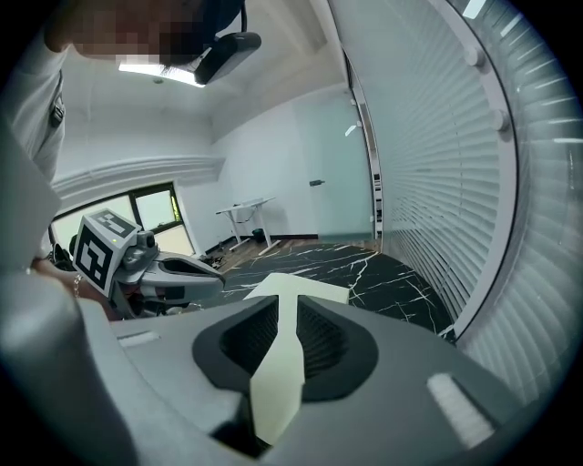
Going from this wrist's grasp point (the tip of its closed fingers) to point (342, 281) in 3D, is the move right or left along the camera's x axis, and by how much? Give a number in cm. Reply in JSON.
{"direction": "right", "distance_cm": 18.0}

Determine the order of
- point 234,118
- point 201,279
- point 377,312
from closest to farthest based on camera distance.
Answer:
point 201,279 → point 377,312 → point 234,118

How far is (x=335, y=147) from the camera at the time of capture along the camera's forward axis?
1.748 metres

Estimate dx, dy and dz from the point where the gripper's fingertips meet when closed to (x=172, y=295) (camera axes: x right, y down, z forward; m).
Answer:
(-0.133, 0.028, 0.021)

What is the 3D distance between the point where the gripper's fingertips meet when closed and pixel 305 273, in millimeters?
413

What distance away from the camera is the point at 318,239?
8.009 feet

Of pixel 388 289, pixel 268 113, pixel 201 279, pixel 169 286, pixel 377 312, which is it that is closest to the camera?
pixel 169 286

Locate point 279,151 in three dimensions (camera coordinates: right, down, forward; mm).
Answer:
(-162, -1323, 2183)

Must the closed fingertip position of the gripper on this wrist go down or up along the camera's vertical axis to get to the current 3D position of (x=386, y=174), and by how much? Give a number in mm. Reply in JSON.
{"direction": "up", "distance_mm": 435}

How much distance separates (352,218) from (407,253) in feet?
4.994

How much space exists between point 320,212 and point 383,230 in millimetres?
1175

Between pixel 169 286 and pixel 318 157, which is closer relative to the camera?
pixel 169 286

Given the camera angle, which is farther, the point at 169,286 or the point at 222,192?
the point at 222,192

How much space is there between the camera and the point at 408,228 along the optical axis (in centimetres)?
54.9

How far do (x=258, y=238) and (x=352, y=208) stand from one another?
6.640ft

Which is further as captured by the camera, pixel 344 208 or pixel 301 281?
pixel 344 208

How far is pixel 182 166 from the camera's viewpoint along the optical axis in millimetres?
2346

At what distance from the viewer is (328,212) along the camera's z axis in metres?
2.131

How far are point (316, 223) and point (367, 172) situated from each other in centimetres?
110.3

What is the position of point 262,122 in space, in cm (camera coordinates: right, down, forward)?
(-46.9, -193.3, 212.5)

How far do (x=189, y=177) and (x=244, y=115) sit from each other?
5.765 ft

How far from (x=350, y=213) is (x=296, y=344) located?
2068 mm

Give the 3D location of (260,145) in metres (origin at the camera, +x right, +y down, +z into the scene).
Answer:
(-0.529, -1.547, 2.303)

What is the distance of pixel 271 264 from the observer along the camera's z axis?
2.024 ft

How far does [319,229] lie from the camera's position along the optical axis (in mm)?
2279

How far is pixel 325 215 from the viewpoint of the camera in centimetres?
216.4

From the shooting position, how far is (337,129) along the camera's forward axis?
1.643m
